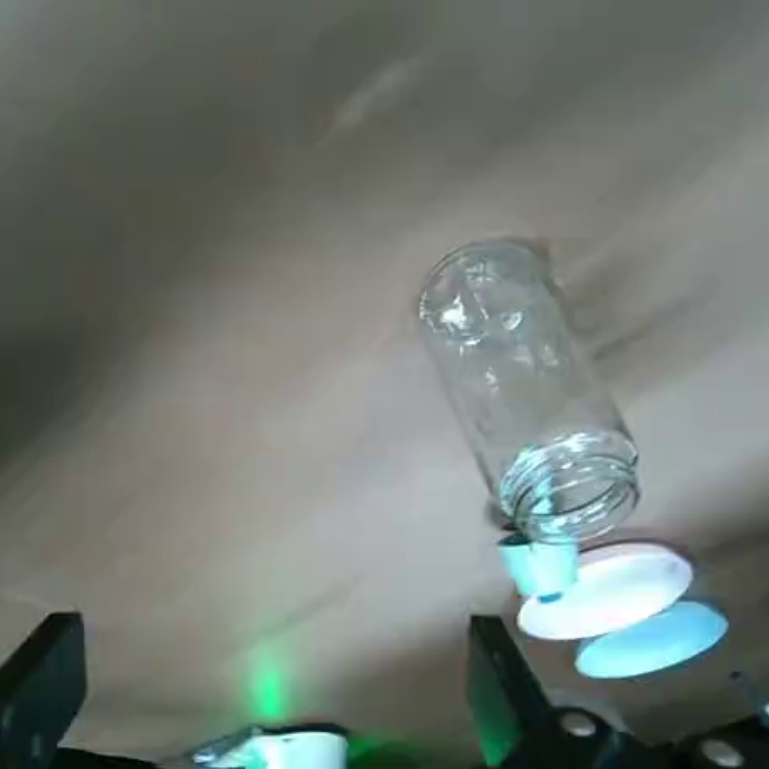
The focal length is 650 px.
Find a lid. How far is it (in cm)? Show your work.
Location: (690, 628)
Opposite edges: (582, 673), (723, 614)
Apparent size = sqrt((723 - 582)**2 + (673 - 614)**2) = 153 px
Real size ~ 18.4 cm
Distance from the camera = focal length * real size / apparent size = 650 * 18.4 / 153 = 78.2 cm
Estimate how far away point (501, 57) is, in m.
0.303
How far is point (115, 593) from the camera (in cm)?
60.6
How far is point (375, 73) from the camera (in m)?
0.301
